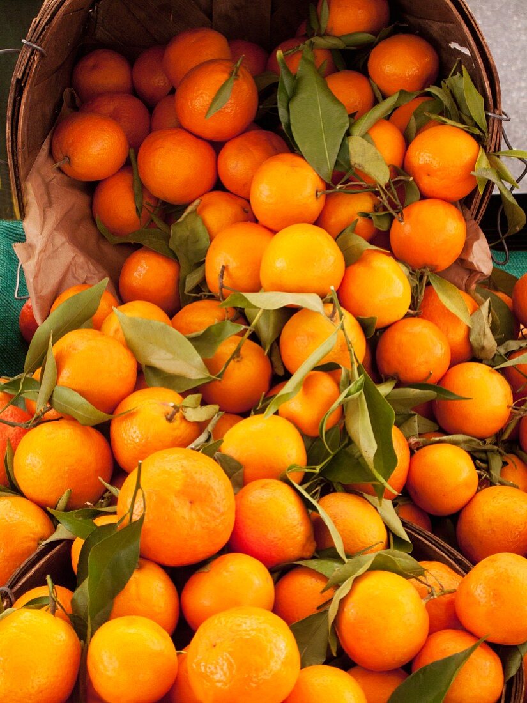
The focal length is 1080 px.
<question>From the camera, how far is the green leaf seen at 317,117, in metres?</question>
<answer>The depth is 0.775 m.</answer>
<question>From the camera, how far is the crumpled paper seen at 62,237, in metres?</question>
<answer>The depth is 0.816 m.</answer>
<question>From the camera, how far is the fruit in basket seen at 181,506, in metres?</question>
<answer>The depth is 0.578 m.</answer>
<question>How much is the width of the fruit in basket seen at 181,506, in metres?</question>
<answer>Best guess: 0.063 m.</answer>
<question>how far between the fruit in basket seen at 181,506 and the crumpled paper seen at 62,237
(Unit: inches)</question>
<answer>My estimate is 12.3 in.</answer>
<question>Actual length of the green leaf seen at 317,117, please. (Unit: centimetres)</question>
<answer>I make the green leaf seen at 317,117 about 9.8 cm.</answer>
